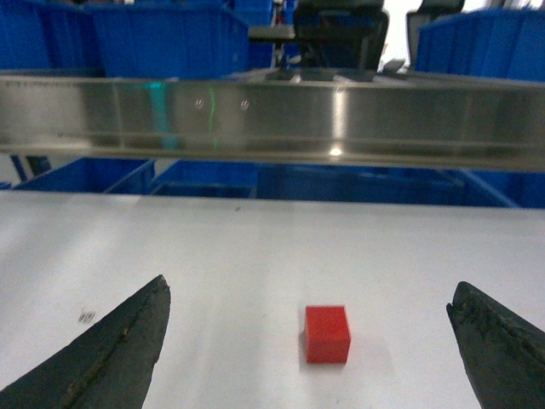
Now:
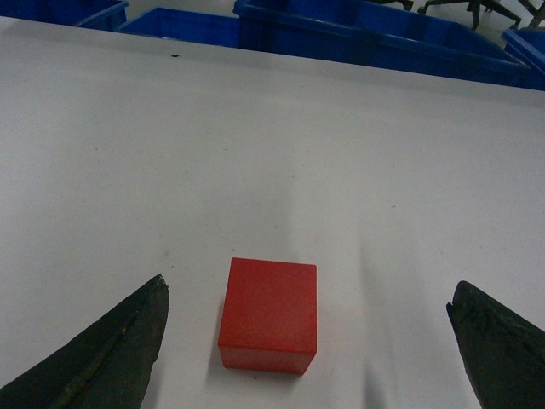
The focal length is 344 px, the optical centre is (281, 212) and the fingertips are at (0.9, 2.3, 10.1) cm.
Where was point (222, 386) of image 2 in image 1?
[308, 371]
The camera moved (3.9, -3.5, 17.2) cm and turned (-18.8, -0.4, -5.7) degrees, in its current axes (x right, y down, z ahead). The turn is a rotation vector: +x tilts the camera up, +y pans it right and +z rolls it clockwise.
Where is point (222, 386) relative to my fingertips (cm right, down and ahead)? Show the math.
Match in image 1: (308, 371)
Lens distortion: small
Corrected for the turn = (308, 371) rotated by (18.8, 0.4, 5.7) degrees = (299, 250)
Shift in y = 250 - 386 = -136 px
Pixels from centre = 250 - 212 = 38 px
Depth = (focal length * move down - pixels from centre * move ahead) / shift = (344 * (-3.5) - 38 * 17.2) / (-136) = (-1204 - 653.6) / (-136) = -1857.6 / (-136) = 13.7 cm
Right of the camera = (x - centre x) * depth / focal length = (222 - 281) * 13.7 / 344 = -2.3 cm
Down from the camera = (y - centre y) * depth / focal length = (386 - 212) * 13.7 / 344 = 6.9 cm
From the fingertips = (right, down, depth) - fingertips = (-2.3, 6.9, 13.7) - (0.9, 2.3, 10.1) = (-3.2, 4.6, 3.6) cm
Between the fingers? no
